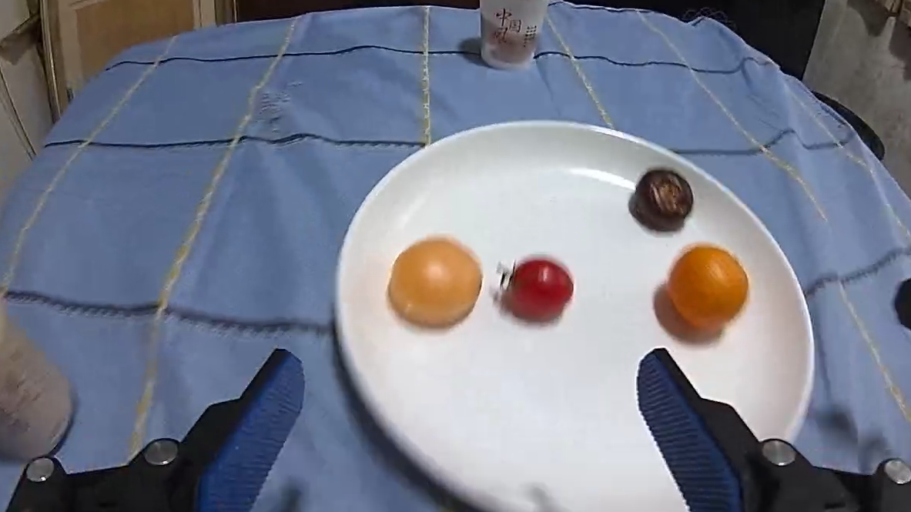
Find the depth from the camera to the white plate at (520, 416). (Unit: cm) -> 20.3 centimetres.
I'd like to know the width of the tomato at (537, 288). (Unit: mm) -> 35 millimetres.
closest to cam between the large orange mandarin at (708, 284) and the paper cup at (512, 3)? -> The large orange mandarin.
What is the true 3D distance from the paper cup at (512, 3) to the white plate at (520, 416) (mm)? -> 348 millimetres.
